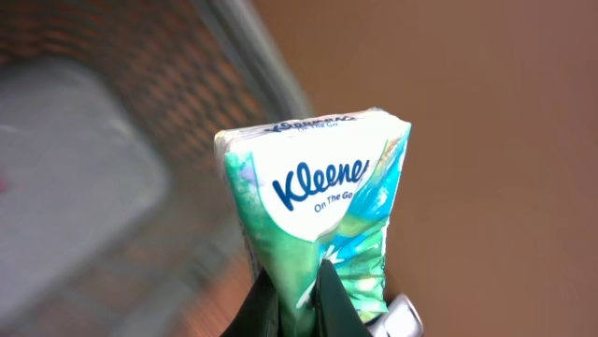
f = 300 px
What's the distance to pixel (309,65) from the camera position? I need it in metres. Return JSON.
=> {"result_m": 0.548}
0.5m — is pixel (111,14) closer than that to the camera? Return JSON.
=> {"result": true}
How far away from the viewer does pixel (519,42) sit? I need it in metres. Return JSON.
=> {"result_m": 0.362}
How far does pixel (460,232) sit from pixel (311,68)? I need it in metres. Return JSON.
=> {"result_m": 0.402}
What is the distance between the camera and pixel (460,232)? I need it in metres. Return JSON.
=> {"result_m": 0.549}
